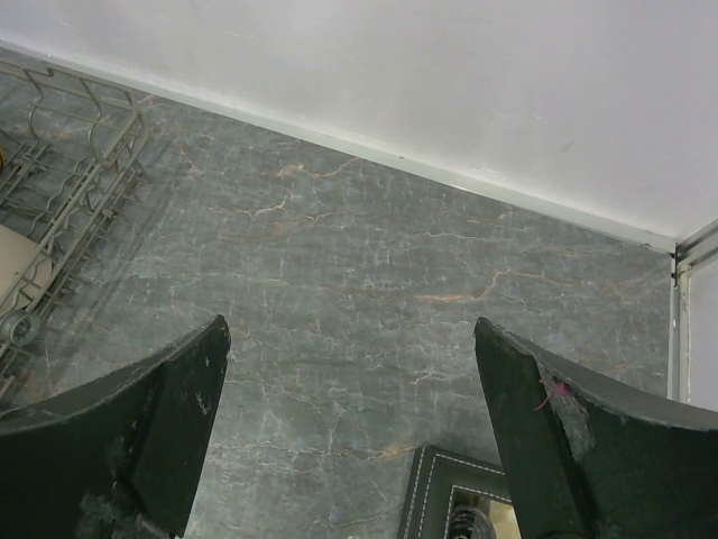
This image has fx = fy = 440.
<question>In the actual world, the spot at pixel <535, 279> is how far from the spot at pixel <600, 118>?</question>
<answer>7 in</answer>
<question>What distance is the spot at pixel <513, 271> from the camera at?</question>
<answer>21 in</answer>
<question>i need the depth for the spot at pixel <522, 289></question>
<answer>20 in</answer>
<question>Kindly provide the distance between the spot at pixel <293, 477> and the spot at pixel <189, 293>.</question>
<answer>9 in</answer>
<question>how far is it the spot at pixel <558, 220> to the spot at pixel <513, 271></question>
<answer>4 in</answer>
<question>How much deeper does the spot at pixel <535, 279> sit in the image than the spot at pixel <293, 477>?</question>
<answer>4 in</answer>
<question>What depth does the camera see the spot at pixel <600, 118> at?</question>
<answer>18 in</answer>
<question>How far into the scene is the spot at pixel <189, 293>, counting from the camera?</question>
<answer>19 in</answer>
